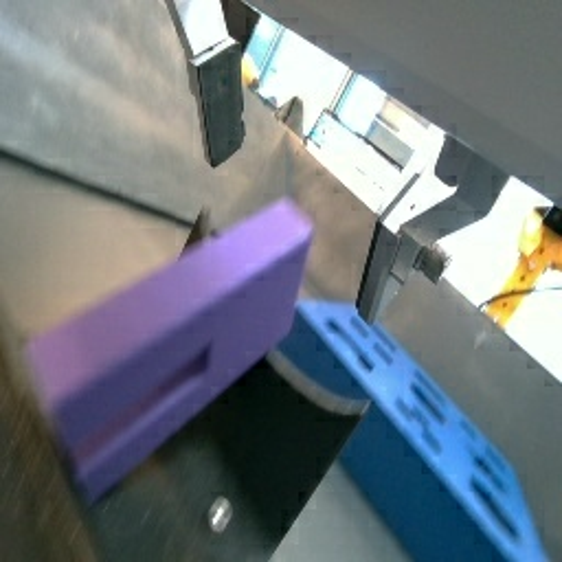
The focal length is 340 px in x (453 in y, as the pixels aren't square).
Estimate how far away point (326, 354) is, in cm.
27.4
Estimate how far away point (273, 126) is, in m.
0.629
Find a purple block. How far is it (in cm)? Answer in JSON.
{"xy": [115, 380], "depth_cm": 9.6}
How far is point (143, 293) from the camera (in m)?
0.108
